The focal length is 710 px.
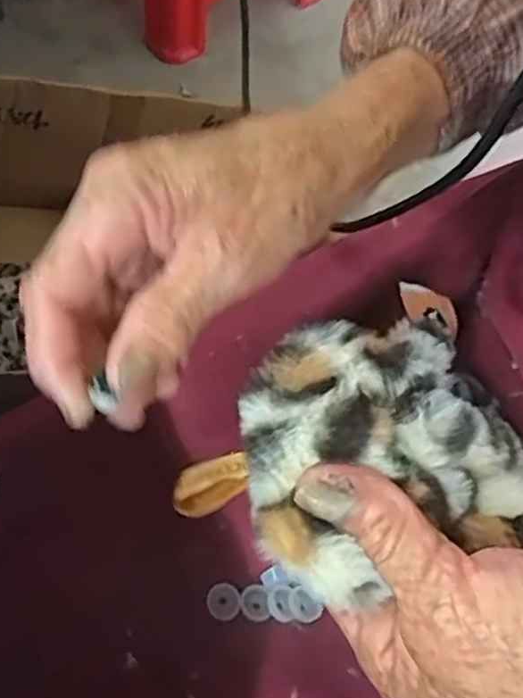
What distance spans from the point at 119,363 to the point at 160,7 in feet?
3.835

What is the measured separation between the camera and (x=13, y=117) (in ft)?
2.721

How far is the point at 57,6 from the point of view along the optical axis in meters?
1.330

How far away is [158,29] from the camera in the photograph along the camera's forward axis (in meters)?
1.231

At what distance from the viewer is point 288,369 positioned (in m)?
0.243

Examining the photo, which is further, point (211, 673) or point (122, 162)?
point (211, 673)

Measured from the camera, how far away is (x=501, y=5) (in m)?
0.265

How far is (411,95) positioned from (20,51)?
1.211 metres

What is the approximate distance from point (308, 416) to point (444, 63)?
14.2 centimetres

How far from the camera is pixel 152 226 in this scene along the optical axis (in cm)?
22.1

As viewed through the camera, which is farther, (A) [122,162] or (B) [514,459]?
(B) [514,459]

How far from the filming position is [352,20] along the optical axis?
32.4 centimetres

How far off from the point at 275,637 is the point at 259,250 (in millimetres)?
209

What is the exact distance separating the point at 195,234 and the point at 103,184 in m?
0.033

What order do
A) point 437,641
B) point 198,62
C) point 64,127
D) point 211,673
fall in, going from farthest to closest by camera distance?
point 198,62 → point 64,127 → point 211,673 → point 437,641

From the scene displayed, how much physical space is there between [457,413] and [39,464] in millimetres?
474

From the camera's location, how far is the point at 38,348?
0.705ft

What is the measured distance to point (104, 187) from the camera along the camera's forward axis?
0.702 feet

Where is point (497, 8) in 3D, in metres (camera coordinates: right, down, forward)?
(0.087, -0.127, 0.265)

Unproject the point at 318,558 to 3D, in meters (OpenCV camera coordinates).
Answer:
(0.016, 0.061, 0.217)

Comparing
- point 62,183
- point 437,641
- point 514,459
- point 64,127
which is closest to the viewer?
point 437,641

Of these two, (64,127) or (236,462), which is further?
(64,127)

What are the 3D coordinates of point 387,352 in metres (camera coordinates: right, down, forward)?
(0.040, 0.000, 0.237)
